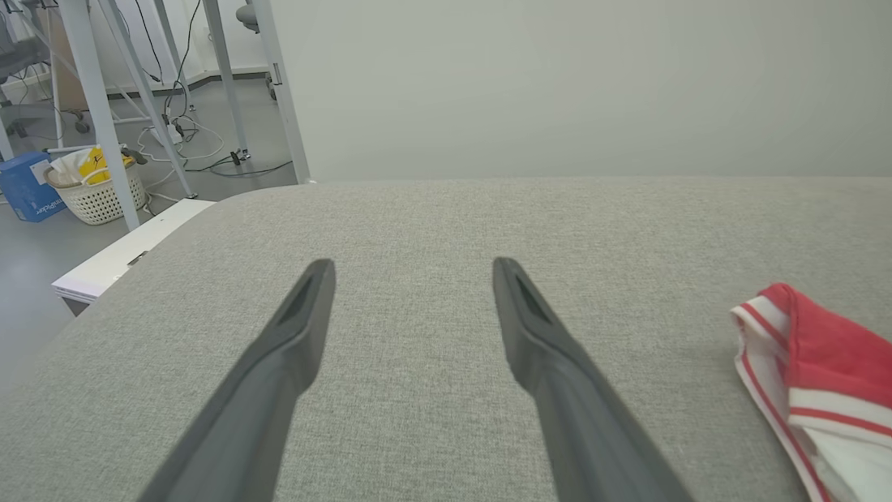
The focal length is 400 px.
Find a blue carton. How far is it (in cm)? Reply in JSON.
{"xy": [32, 198], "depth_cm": 132.5}
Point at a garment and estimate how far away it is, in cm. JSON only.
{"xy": [829, 378], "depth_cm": 16.6}
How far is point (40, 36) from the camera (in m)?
1.911
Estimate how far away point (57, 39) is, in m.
1.967
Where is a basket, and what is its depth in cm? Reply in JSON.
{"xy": [90, 199], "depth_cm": 123.6}
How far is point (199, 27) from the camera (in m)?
2.572
